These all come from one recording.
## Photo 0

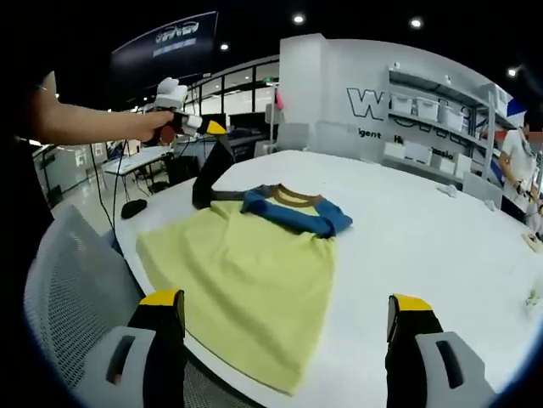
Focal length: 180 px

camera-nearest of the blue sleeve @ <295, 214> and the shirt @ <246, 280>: shirt
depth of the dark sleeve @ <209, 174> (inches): 16.0
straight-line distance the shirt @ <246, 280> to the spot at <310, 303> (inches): 3.7
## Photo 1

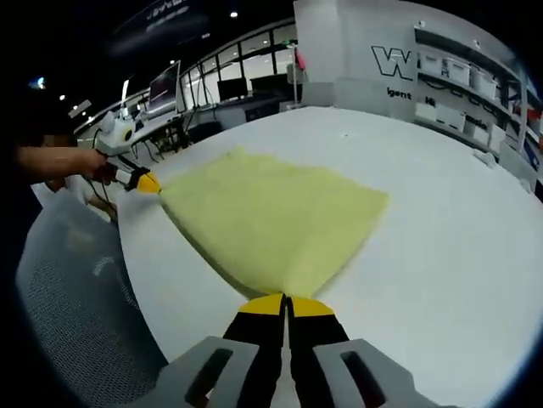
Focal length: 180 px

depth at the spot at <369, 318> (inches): 4.6
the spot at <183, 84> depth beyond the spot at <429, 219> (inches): 170.0
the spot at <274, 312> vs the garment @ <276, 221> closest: spot at <274, 312>
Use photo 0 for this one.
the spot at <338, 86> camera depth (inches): 84.1
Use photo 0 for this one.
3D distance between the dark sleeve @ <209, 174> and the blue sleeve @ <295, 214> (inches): 9.1
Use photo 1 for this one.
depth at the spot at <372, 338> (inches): 4.1
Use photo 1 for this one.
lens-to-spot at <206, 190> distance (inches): 11.3
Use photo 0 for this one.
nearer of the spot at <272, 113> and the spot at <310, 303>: spot at <310, 303>
